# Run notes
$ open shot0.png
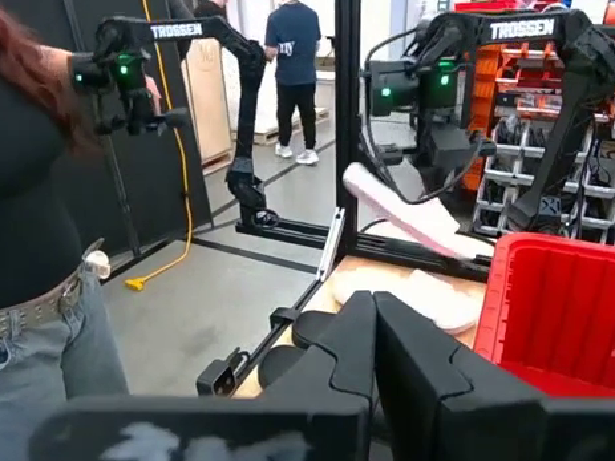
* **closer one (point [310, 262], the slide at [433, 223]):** the slide at [433, 223]
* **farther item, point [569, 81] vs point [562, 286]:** point [569, 81]
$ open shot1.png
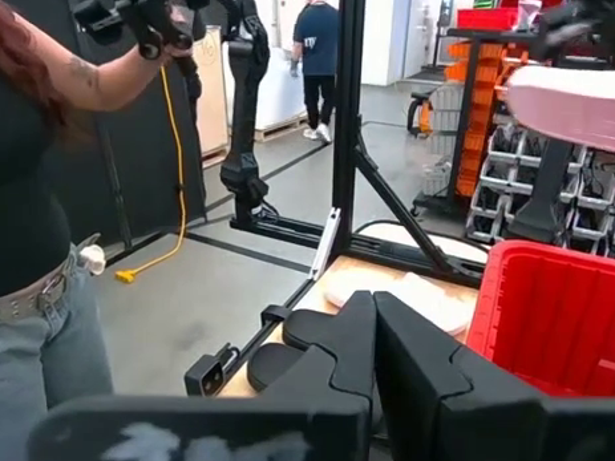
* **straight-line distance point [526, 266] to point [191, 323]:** 5.1 feet
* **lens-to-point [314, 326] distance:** 2.2 feet
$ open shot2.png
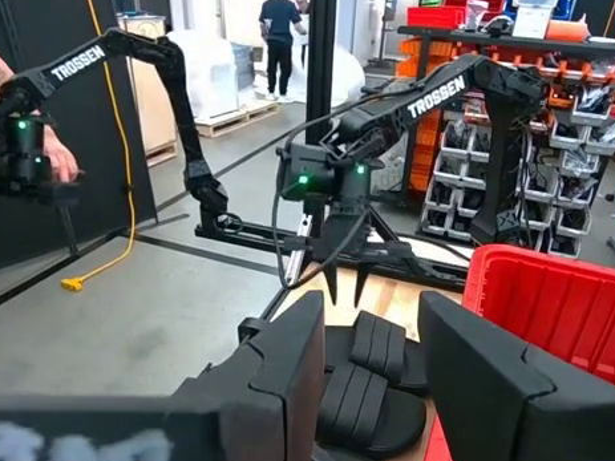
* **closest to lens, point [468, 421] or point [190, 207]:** point [468, 421]
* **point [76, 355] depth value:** 5.4 feet
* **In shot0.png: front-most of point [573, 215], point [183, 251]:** point [573, 215]
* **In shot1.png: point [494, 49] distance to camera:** 7.0 feet
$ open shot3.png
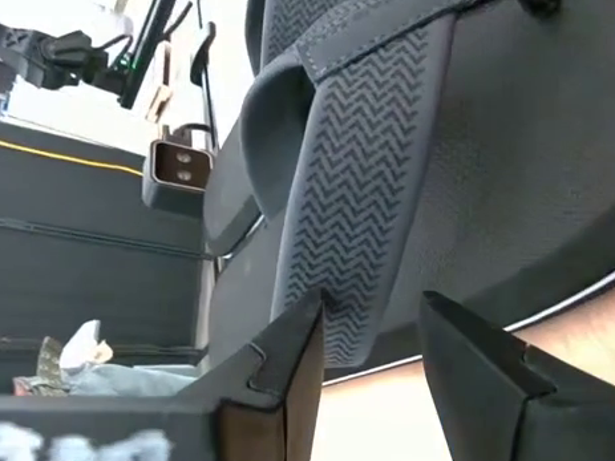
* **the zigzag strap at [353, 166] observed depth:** 0.3 feet
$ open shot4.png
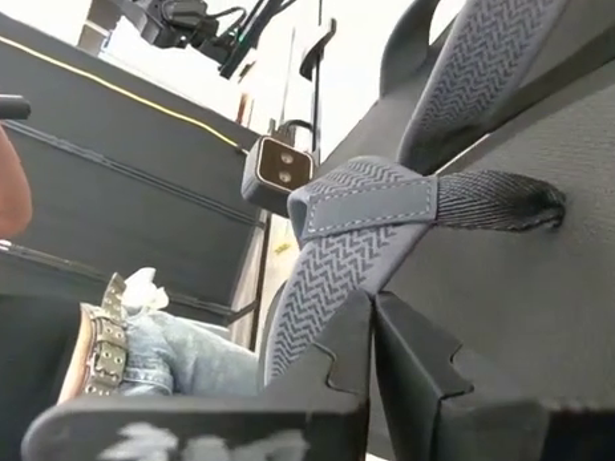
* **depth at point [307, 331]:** 0.4 feet
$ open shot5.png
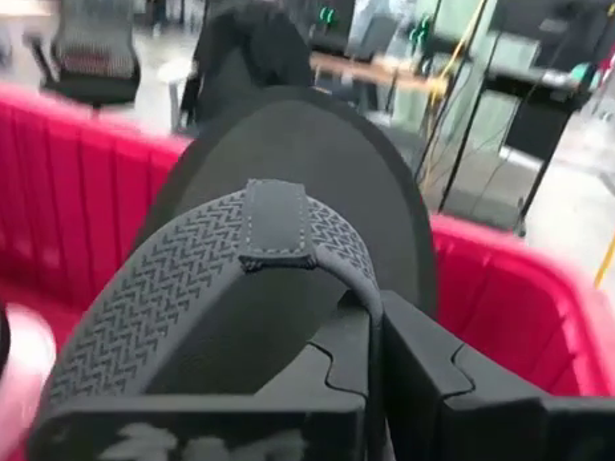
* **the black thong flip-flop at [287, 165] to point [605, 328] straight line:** 0.6 feet
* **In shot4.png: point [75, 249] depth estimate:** 6.5 feet
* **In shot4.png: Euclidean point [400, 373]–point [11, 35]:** 8.6 feet
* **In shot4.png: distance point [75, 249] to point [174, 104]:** 3.0 feet
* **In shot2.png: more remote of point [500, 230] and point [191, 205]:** point [191, 205]
